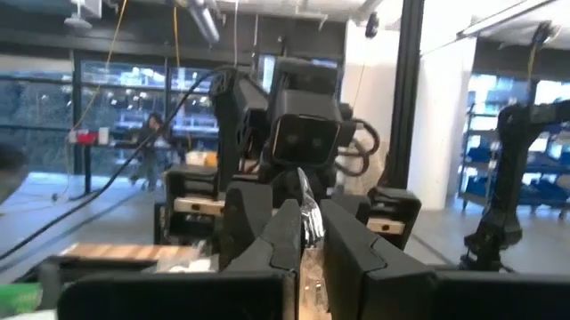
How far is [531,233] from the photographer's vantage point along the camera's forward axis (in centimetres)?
367.3

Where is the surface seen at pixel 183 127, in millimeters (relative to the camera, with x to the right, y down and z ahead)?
(-1485, -504, 4119)

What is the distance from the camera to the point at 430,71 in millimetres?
3978

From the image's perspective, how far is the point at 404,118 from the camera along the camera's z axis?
600mm

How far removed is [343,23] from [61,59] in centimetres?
418.5

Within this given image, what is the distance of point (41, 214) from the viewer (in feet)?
10.43

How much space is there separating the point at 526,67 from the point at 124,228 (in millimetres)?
5714

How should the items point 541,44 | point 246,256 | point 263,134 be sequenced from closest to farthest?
point 246,256 < point 263,134 < point 541,44

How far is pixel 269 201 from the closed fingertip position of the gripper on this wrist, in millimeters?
80

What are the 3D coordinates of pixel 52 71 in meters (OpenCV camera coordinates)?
(-3.402, -1.325, 4.131)

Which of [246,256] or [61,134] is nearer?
[246,256]

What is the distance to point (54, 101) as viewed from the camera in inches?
163.45

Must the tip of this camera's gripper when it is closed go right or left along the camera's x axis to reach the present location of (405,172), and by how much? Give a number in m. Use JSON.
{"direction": "right", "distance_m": 0.241}

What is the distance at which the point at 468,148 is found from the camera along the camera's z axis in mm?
4112

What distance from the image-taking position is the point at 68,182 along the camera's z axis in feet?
13.68

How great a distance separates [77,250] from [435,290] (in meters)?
0.88

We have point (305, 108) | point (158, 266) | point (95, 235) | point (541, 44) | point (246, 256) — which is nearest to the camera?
point (246, 256)

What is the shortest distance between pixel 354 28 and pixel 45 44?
4.46m

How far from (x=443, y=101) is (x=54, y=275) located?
448.9 cm

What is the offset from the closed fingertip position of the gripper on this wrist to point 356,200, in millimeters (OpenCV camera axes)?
(38, 7, 91)

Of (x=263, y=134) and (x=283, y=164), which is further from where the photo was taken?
(x=263, y=134)

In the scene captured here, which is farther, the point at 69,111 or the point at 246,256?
the point at 69,111

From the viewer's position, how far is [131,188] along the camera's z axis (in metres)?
4.24

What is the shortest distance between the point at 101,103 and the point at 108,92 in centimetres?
19.2

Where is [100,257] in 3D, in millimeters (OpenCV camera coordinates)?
(-436, 221, 666)

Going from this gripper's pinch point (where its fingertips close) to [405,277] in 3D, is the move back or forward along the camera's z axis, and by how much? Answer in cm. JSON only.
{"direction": "back", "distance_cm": 5.9}

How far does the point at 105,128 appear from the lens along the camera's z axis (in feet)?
12.80
